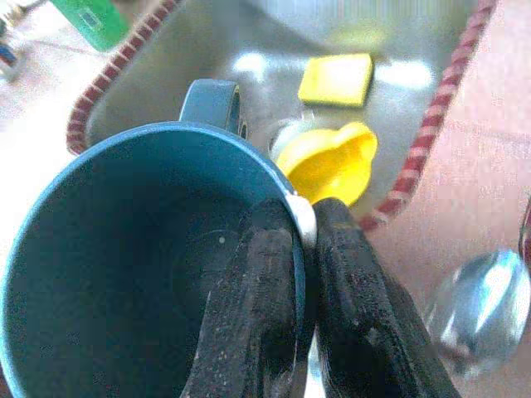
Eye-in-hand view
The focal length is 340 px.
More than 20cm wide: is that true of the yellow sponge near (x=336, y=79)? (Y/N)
N

